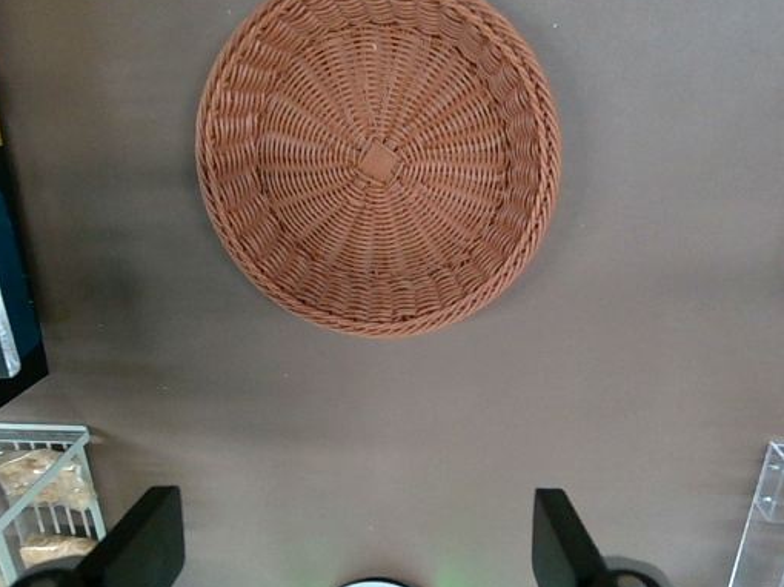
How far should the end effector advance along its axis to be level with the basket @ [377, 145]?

37.2 centimetres

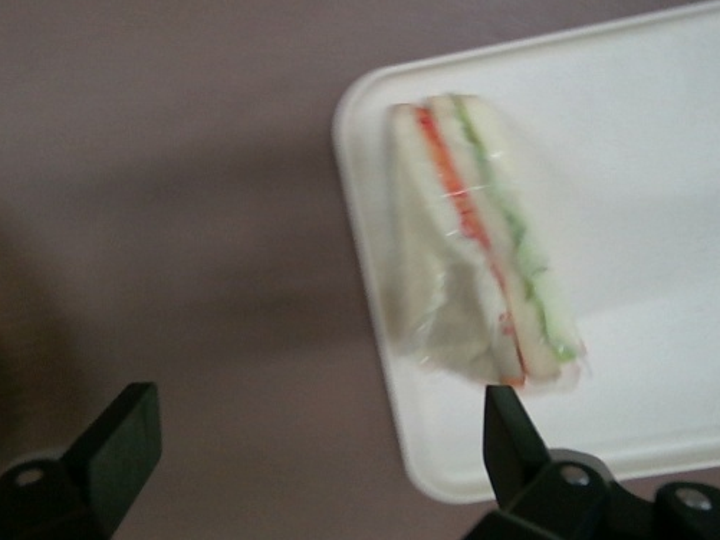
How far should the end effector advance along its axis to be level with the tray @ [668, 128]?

14.5 centimetres

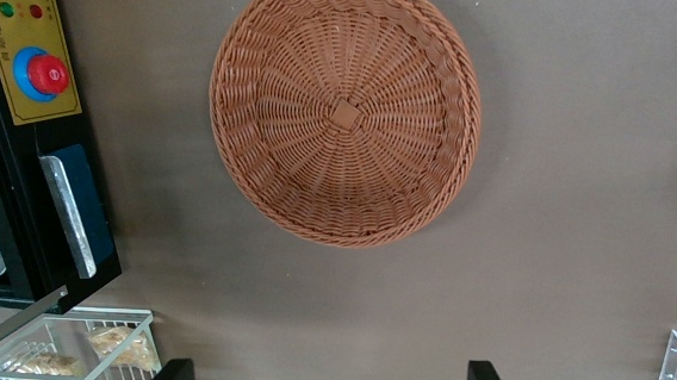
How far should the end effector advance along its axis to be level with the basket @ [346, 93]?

37.8 centimetres

